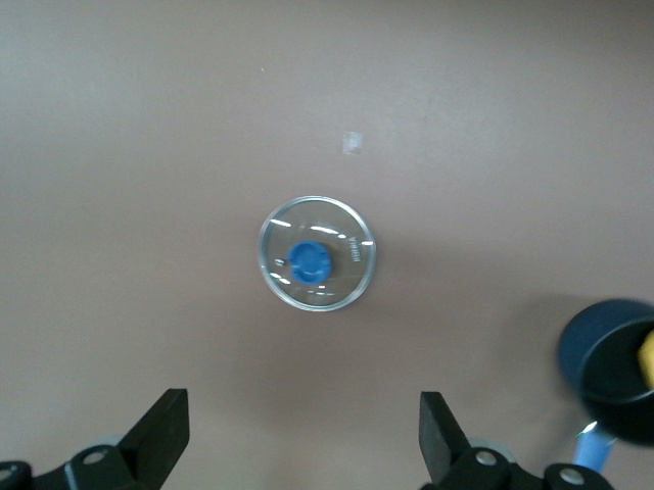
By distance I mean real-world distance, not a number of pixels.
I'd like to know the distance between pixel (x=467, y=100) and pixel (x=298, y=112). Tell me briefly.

The distance of pixel (x=467, y=100) from pixel (x=298, y=112) is about 224 mm.

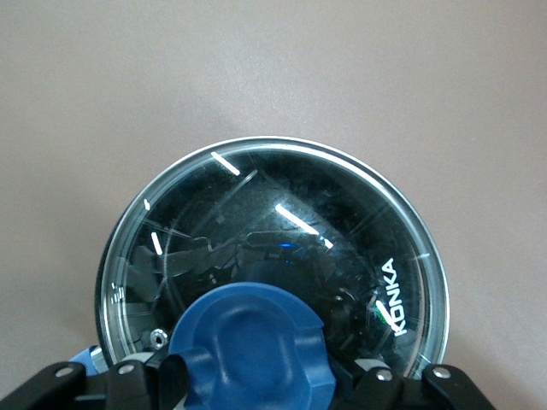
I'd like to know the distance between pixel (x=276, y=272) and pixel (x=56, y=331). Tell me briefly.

The distance of pixel (x=276, y=272) from pixel (x=56, y=331) is about 204 mm.

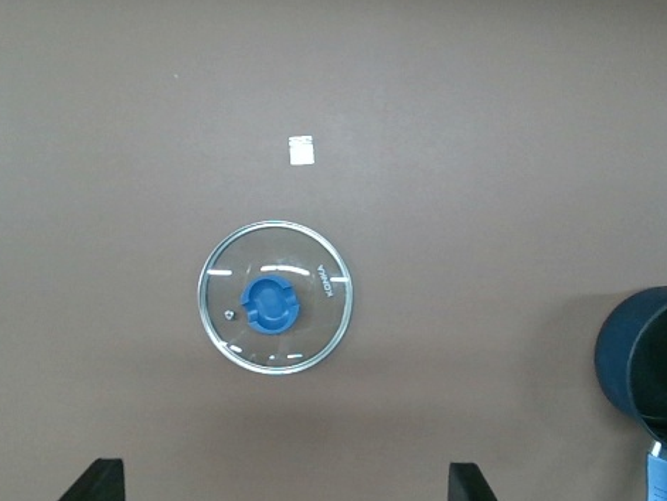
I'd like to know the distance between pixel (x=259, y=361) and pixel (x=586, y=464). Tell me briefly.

The distance of pixel (x=259, y=361) from pixel (x=586, y=464) is about 391 mm.

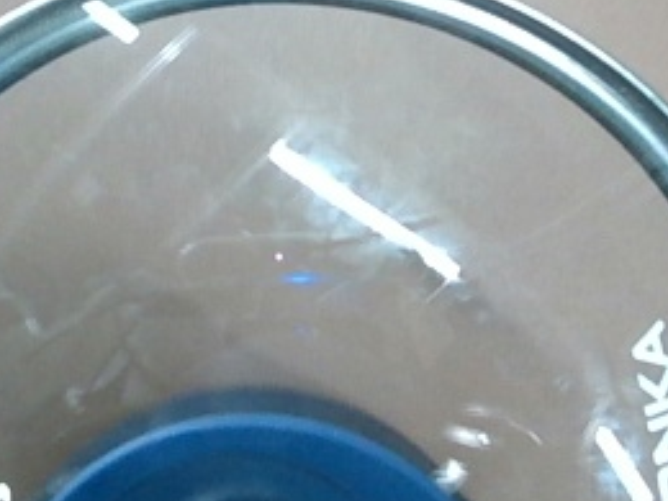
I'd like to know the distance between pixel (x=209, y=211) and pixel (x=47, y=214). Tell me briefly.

The distance of pixel (x=209, y=211) from pixel (x=47, y=214) is about 40 mm.

